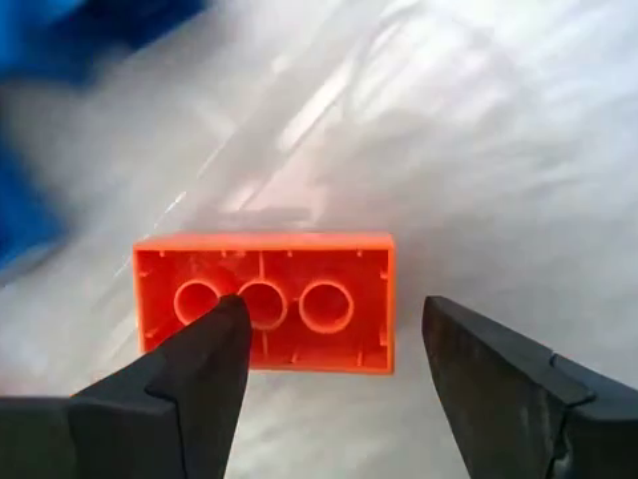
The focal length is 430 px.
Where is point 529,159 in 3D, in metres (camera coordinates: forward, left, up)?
(0.116, -0.054, 0.021)

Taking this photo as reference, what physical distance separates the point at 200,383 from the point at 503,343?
5.3 centimetres

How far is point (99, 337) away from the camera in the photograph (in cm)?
13.3

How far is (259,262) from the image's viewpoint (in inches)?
4.20

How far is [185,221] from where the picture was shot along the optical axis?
0.411 feet

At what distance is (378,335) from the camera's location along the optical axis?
0.357ft

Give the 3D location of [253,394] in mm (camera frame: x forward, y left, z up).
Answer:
(132, 21, -48)

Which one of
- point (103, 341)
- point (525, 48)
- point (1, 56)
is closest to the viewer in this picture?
point (1, 56)

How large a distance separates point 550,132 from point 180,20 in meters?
0.10

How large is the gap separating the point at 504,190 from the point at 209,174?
0.08 metres

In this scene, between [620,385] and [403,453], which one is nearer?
[620,385]

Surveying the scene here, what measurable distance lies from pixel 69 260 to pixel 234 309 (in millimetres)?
71

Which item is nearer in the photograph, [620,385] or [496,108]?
[620,385]

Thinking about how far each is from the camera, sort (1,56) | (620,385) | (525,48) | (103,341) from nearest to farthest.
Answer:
(620,385), (1,56), (525,48), (103,341)

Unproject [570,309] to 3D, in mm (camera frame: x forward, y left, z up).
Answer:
(121, -68, -19)

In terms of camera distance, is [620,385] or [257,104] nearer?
[620,385]

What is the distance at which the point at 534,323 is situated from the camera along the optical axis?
0.402ft

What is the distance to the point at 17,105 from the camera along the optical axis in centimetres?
12.3

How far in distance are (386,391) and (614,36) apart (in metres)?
0.11

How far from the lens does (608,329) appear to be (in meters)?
0.12

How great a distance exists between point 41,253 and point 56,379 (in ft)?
0.14

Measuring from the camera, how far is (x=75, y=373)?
13.6 cm

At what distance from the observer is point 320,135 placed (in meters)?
0.12
